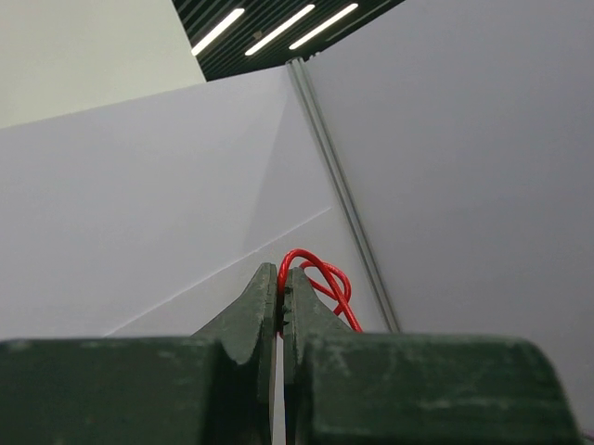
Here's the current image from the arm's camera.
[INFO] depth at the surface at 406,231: 95.8cm
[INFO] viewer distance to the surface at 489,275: 85.3cm
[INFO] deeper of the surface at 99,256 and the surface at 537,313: the surface at 537,313
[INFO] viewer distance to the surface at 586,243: 71.4cm
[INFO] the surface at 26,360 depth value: 3.3cm
